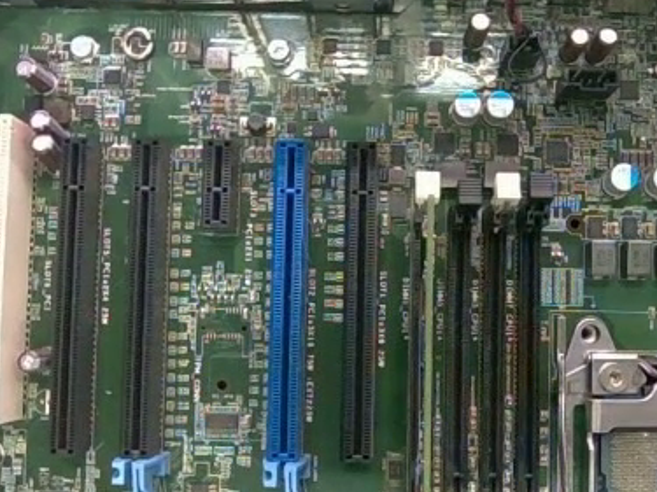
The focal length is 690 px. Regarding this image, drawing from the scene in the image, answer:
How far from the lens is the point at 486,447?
190 mm

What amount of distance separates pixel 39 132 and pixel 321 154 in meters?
0.080

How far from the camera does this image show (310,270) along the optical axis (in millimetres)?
203

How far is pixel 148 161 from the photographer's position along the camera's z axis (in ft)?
0.683

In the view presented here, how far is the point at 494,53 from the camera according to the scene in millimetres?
208

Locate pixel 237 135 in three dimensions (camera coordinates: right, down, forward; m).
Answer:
(-0.026, -0.032, 0.211)

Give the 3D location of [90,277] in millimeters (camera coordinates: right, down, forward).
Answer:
(-68, 9, 206)

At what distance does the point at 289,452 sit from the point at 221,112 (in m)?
0.101

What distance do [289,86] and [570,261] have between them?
98 millimetres

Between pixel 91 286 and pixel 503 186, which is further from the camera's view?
pixel 91 286

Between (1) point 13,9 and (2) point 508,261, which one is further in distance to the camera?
(1) point 13,9

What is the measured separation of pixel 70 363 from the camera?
19.9 cm

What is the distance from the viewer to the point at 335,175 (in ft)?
0.677

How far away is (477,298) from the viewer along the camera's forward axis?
19.7 cm

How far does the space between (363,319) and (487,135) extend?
0.216ft

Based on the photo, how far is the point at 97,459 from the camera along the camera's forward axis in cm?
20.1

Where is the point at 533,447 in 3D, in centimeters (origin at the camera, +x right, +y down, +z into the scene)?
(5.9, 5.8, 18.9)

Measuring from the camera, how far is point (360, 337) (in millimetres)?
198

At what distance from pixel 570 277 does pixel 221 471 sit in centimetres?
11.6

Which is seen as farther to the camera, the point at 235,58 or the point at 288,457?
the point at 235,58

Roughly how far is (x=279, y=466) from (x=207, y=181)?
0.084m
